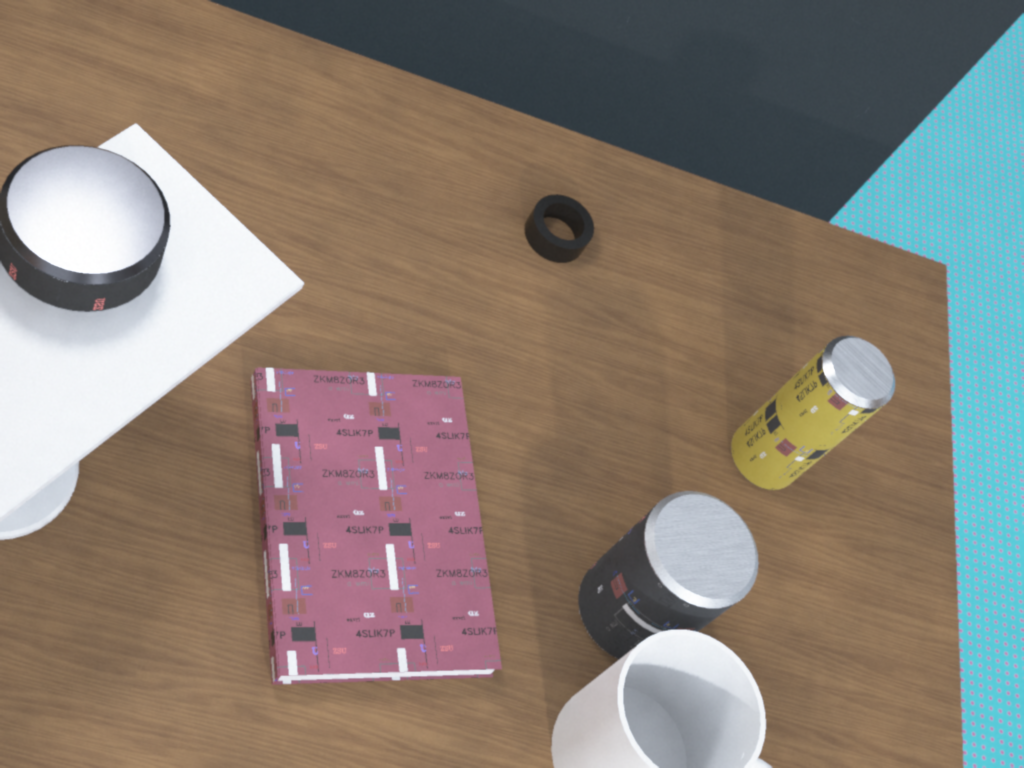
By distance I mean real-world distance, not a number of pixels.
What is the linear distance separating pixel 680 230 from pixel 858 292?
0.509ft

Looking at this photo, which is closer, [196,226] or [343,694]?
[196,226]

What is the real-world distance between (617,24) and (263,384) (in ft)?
1.847

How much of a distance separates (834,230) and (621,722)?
1.743ft

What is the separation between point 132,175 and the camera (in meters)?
0.779

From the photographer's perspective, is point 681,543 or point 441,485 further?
point 441,485

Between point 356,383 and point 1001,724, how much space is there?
4.062 feet

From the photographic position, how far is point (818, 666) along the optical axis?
1001 mm

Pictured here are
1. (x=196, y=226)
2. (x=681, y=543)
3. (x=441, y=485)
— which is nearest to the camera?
(x=196, y=226)

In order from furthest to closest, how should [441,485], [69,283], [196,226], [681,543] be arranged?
[441,485] > [681,543] > [196,226] > [69,283]

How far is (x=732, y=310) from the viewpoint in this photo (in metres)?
1.125

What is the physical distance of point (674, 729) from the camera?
0.936 metres

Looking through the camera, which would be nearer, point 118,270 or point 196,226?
point 118,270

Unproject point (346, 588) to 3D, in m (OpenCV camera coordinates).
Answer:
(-0.098, 0.121, 0.890)

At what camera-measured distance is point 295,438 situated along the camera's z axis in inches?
36.43

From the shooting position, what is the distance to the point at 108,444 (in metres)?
0.898

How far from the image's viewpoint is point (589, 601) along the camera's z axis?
0.938 metres

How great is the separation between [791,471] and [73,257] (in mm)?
512

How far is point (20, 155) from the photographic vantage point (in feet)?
3.189

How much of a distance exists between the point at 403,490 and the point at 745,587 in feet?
0.717

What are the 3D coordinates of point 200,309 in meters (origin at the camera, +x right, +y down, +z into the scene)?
(-0.165, -0.040, 0.796)

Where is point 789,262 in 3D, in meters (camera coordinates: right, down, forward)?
(0.216, -0.095, 1.169)

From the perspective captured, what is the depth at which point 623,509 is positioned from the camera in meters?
1.006
